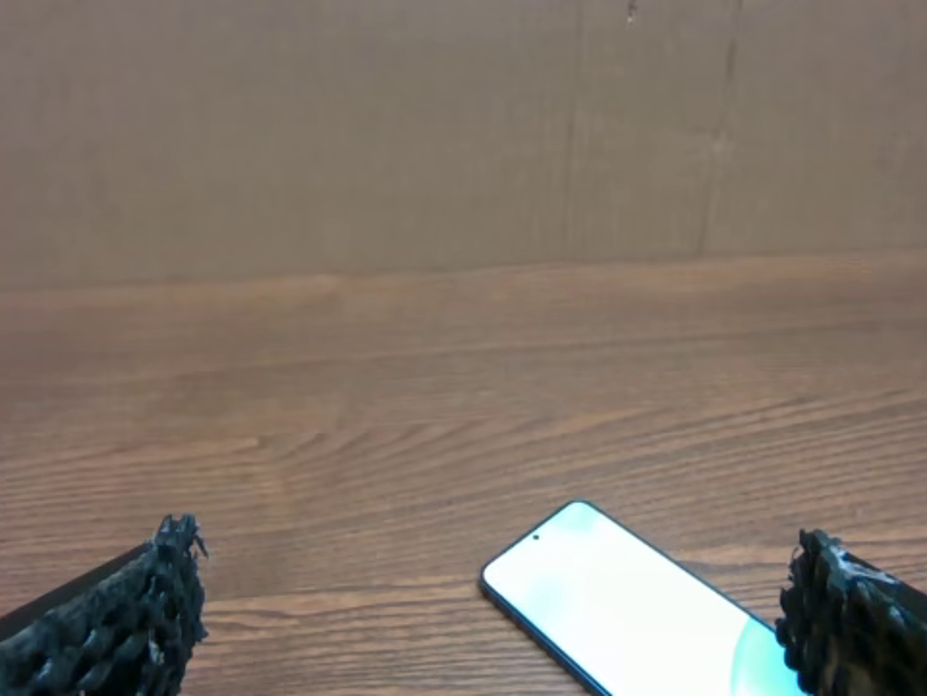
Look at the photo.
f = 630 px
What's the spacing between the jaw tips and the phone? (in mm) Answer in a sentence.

From the fingertips, the distance to the phone comes to 201 millimetres.

